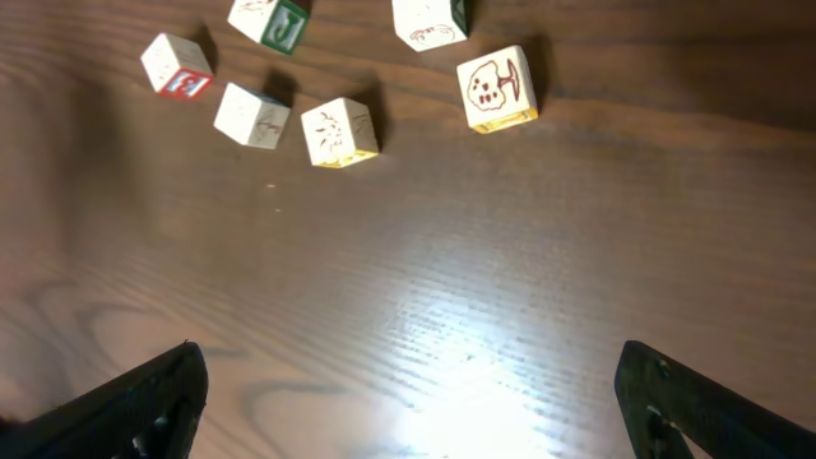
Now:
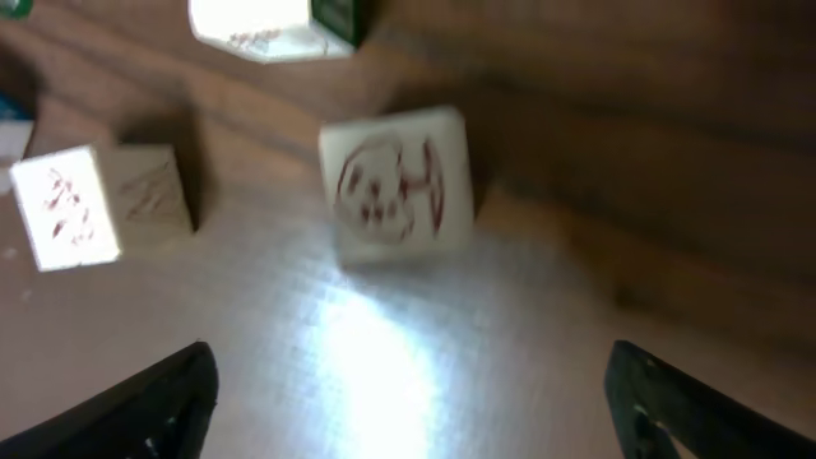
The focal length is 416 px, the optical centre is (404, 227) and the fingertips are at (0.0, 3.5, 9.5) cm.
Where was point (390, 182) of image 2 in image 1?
[493, 81]
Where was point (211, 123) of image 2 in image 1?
[389, 90]
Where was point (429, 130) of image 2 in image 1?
[509, 54]
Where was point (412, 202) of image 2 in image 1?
[504, 88]
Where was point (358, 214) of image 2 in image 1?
[478, 99]
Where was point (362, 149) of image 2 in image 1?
[478, 69]
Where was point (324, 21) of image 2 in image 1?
[455, 19]
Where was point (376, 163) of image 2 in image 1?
[486, 74]
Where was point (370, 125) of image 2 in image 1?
[480, 58]
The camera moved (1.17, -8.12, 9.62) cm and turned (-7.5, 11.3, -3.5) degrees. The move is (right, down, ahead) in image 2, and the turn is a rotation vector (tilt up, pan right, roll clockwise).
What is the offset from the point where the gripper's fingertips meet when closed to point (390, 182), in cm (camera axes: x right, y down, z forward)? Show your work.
Match in image 1: (493, 81)
Lens distortion: small
With the camera's turn undone = (493, 81) rotated by (7.5, -11.3, 3.5) degrees = (423, 25)
Parallax in y = 25 - 182 = -157 px
Pixels from centre = 25 - 227 = -202 px
Depth = (focal length × move down - pixels from centre × move ahead) / parallax = (416 × (-8.12) - (-202) × 9.62) / (-157) = (-3377.92 - (-1943.24)) / (-157) = -1434.68 / (-157) = 9.1 cm
Right of the camera = (x - centre x) × depth / focal length = (390 - 404) × 9.1 / 416 = -0.3 cm
Down from the camera = (y - centre y) × depth / focal length = (182 - 227) × 9.1 / 416 = -1.0 cm
Offset = (right, down, depth) - fingertips = (-0.3, -1.0, 9.1) - (0.0, 3.5, 9.5) = (-0.3, -4.5, -0.4) cm
Between the fingers? no
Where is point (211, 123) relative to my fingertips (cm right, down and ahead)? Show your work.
Match in image 1: (389, 90)
Lens distortion: small
With the camera's turn undone = (389, 90) rotated by (7.5, -11.3, 3.5) degrees = (313, 19)
Parallax in y = 19 - 123 = -104 px
Pixels from centre = 19 - 227 = -208 px
Depth = (focal length × move down - pixels from centre × move ahead) / parallax = (416 × (-8.12) - (-208) × 9.62) / (-104) = (-3377.92 - (-2000.96)) / (-104) = -1376.96 / (-104) = 13.2 cm
Right of the camera = (x - centre x) × depth / focal length = (211 - 404) × 13.2 / 416 = -6.1 cm
Down from the camera = (y - centre y) × depth / focal length = (123 - 227) × 13.2 / 416 = -3.3 cm
Offset = (right, down, depth) - fingertips = (-6.1, -3.3, 13.2) - (0.0, 3.5, 9.5) = (-6.1, -6.8, 3.7) cm
Between the fingers? no
